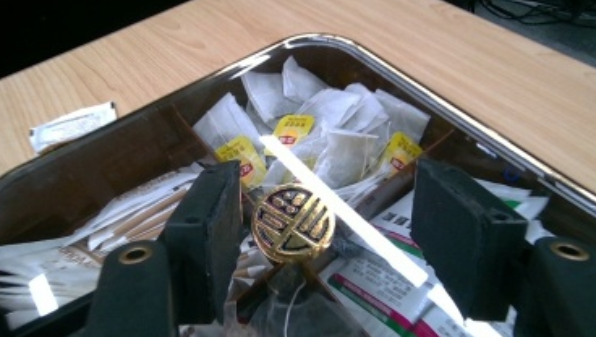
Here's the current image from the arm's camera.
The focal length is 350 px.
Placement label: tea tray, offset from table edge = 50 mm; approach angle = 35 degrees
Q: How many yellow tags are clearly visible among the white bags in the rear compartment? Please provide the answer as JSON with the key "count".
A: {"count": 3}
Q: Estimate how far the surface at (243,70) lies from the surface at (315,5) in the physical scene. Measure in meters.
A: 0.204 m.
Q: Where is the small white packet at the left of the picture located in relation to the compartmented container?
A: Outside it, on the wooden surface
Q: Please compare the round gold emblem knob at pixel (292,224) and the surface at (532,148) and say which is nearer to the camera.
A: The round gold emblem knob at pixel (292,224).
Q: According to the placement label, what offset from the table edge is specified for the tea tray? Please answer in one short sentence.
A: The specified offset from the table edge is 50 mm.
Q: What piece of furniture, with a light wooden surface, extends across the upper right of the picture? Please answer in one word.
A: Table
